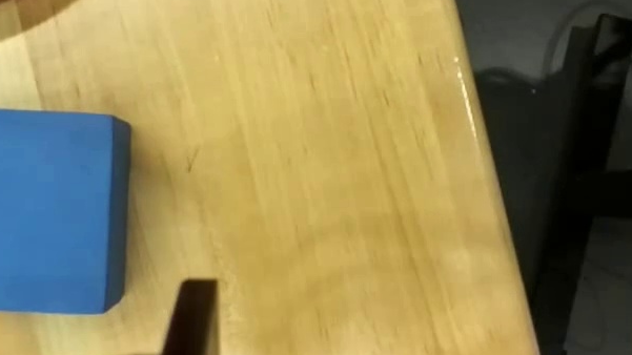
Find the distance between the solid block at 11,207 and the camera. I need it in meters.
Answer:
Roughly 0.286m from the viewpoint.
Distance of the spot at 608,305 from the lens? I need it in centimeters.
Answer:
137.5cm or so.
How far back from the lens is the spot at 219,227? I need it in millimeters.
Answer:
That's 329mm.
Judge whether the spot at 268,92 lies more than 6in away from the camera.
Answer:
Yes
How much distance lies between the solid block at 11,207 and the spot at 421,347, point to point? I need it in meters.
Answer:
About 0.179m.
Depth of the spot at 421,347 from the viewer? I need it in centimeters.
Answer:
That's 33.4cm.
